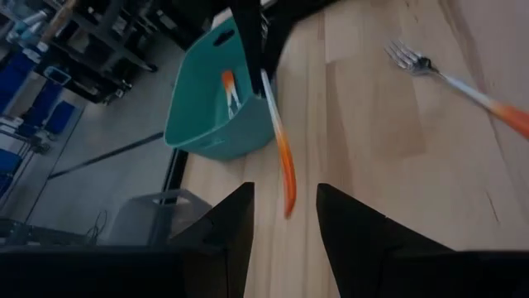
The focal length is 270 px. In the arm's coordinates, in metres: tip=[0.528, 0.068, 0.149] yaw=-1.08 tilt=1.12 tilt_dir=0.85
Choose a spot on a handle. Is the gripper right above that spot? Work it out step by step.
Handle: pixel (513, 116)
Spot straight below the gripper: (392, 272)
Gap right in the picture ≈ 0.117 m
Gap up in the picture ≈ 0.092 m
Picture right, in the arm's axes = (cos(yaw), sin(yaw)) = (cos(-1.08), sin(-1.08)) = (0.471, -0.882)
Picture up, in the arm's axes = (-sin(yaw), cos(yaw)) = (0.882, 0.471)
Move = gap right × picture right + gap up × picture up = 0.117 × (0.471, -0.882) + 0.092 × (0.882, 0.471) = (0.136, -0.060) m
Target = tip + move = (0.528, 0.068) + (0.136, -0.060) = (0.664, 0.008) m
Length of the move = √(0.136² + (-0.060)²) = 0.149 m
Lined up (within 0.02 m)? 0.149 ≥ 0.02, so no
